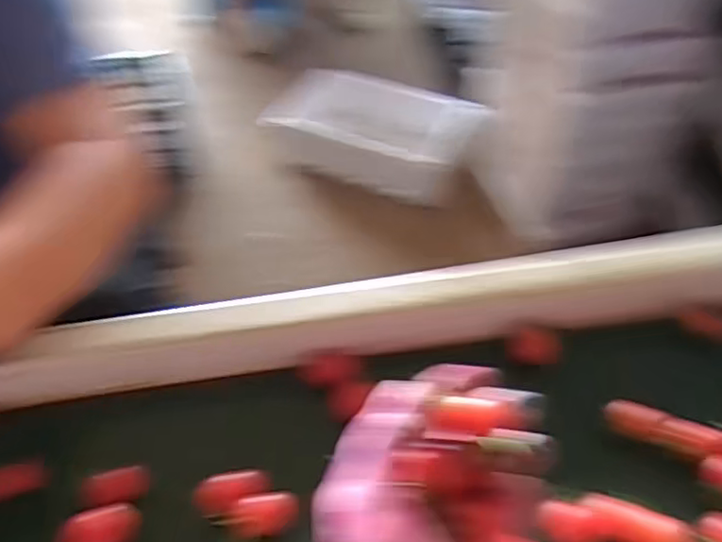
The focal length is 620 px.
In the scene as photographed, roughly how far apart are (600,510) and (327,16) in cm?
167.7

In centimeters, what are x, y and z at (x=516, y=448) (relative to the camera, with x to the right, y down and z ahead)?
(7.4, 8.4, 29.3)

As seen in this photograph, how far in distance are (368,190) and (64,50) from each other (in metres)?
0.968

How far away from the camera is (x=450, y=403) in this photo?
12.23 inches

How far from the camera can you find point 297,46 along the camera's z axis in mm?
1833

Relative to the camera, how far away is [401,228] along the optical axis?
147.3 centimetres

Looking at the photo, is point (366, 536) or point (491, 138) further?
point (491, 138)

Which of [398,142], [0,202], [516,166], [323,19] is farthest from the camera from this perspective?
[323,19]

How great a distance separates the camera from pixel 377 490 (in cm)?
28.2

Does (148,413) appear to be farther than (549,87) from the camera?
No

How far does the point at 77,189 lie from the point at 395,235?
1.027m

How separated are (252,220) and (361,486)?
46.77 inches

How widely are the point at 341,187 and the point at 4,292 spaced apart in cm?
112.0

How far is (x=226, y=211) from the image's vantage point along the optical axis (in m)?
1.413

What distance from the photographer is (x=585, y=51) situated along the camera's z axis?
993 mm

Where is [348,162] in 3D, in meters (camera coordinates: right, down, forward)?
(-0.030, -0.262, 1.503)

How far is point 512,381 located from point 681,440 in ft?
0.607

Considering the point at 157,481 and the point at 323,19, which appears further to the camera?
the point at 323,19

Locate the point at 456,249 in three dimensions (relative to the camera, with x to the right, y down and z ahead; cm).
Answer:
(22.3, -5.0, 144.7)

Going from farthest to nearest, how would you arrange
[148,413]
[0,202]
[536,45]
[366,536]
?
[536,45] > [148,413] > [0,202] > [366,536]

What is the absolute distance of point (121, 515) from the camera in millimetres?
395

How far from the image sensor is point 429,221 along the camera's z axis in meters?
1.459

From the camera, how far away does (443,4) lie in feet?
5.482
